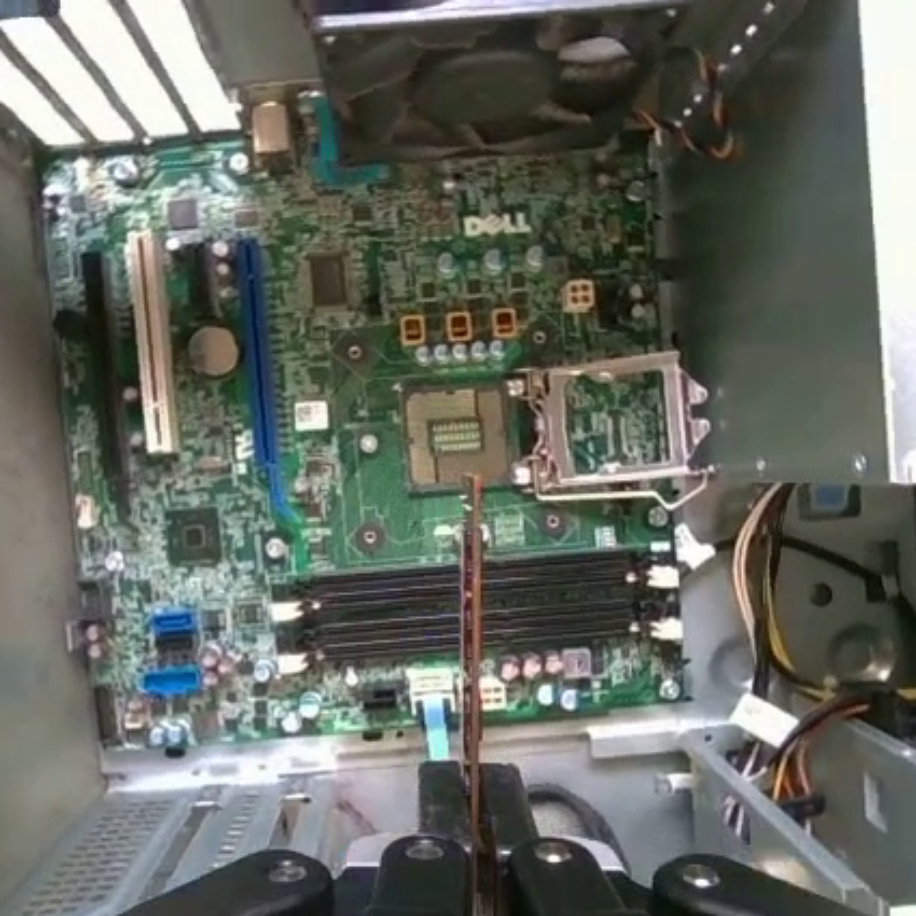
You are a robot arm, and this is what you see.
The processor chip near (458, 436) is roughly 4.2cm across.
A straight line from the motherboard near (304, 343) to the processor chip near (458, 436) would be 7.2cm long.
